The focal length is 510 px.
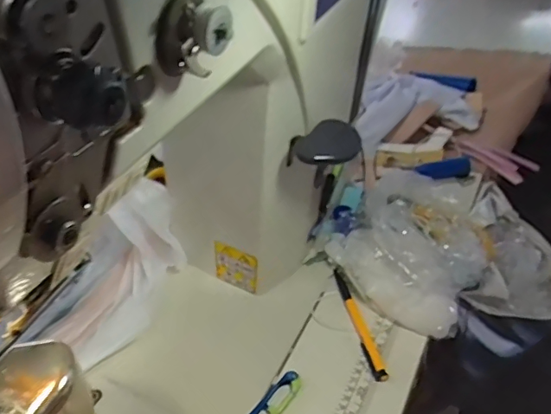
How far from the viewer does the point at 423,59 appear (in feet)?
3.860

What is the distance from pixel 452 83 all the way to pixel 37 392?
75.3 centimetres

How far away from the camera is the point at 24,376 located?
0.284 m

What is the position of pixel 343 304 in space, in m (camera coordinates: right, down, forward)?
(0.071, 0.102, 0.542)

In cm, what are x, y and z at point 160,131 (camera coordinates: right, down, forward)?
(-5.5, -3.6, 24.3)

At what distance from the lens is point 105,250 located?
1.835ft

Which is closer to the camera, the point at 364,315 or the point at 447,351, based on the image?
the point at 364,315

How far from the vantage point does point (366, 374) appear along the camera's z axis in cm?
48.2

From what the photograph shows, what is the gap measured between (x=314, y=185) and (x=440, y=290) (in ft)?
0.523

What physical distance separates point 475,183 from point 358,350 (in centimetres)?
32.5

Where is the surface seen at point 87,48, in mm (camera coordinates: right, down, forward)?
(-69, -58, 184)

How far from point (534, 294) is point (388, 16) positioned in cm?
125.9

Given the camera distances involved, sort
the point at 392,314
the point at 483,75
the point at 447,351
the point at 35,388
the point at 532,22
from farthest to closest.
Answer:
the point at 532,22, the point at 483,75, the point at 447,351, the point at 392,314, the point at 35,388

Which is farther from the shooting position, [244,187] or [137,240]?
[137,240]

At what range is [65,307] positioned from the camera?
0.529 metres

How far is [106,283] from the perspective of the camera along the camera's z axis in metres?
0.553

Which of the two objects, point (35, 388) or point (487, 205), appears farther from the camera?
point (487, 205)

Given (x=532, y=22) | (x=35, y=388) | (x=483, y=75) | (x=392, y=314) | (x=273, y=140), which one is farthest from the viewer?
(x=532, y=22)

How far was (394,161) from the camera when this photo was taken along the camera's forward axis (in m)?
0.739

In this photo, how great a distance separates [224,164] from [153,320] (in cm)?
17.9

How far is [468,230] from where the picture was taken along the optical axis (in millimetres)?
571

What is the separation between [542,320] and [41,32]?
1.902ft

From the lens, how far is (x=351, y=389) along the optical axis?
47.1 centimetres
